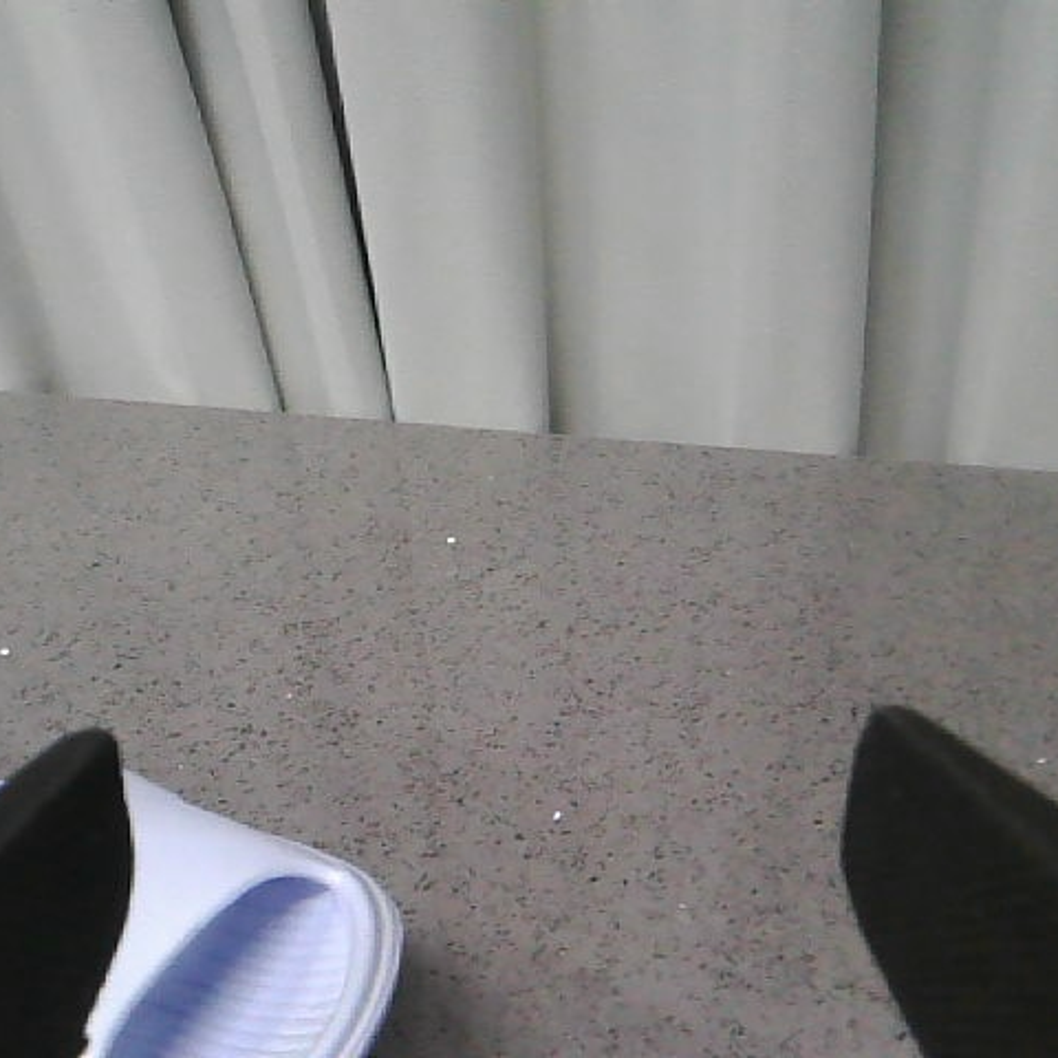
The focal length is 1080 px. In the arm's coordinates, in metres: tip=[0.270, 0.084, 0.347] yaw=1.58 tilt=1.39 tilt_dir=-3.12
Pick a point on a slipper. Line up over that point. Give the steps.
Slipper: at (254, 962)
Where the gripper would land: below the image
Gap right in the image: about -0.073 m
Gap up in the image: about 0.091 m
Image right, in the arm's axes = (cos(yaw), sin(yaw)) = (cos(1.58), sin(1.58)) = (-0.009, 1.000)
Image up, in the arm's axes = (-sin(yaw), cos(yaw)) = (-1.000, -0.009)
Move = gap right * image right + gap up * image up = -0.073 * (-0.009, 1.000) + 0.091 * (-1.000, -0.009) = (-0.090, -0.074) m
Target = tip + move = (0.270, 0.084) + (-0.090, -0.074) = (0.180, 0.010) m
Length of the move = sqrt((-0.090)^2 + (-0.074)^2) = 0.117 m
Lined up already (within 0.02 m)? 0.117 >= 0.02, so no
